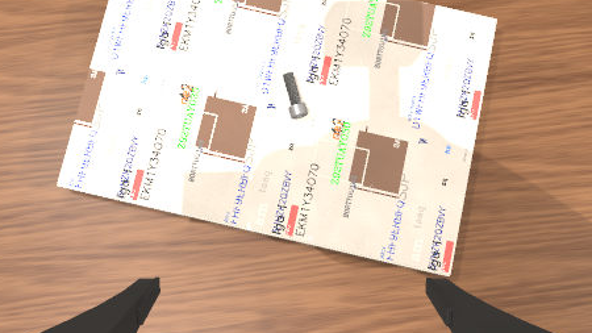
**Alignment to the bolt @ (294, 96), two components please: lateral and vertical. (in inches)**
right: 0.1 / up: 2.1

**How far is the book @ (230, 123) from the end effector fingertips? (in inches)**
5.1

**How far ahead of the fingertips, along the gripper's axis, is the bolt @ (294, 96)? (in inches)**
4.7

